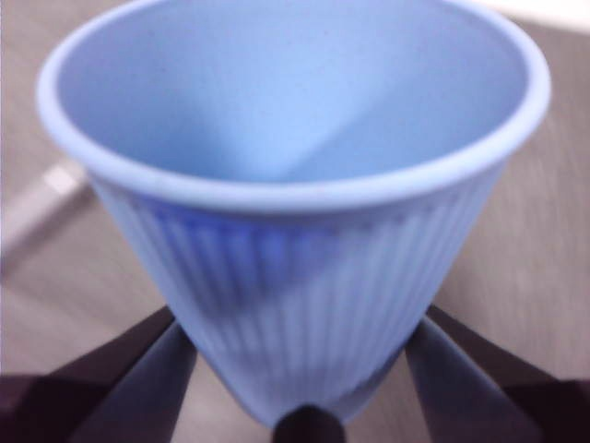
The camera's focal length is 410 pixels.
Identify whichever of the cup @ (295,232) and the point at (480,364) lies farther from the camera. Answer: point at (480,364)
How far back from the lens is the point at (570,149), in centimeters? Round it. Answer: 36
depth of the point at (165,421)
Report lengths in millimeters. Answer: 101
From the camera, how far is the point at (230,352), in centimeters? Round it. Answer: 8
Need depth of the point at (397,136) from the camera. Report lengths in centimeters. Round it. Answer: 10
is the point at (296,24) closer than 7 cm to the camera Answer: no
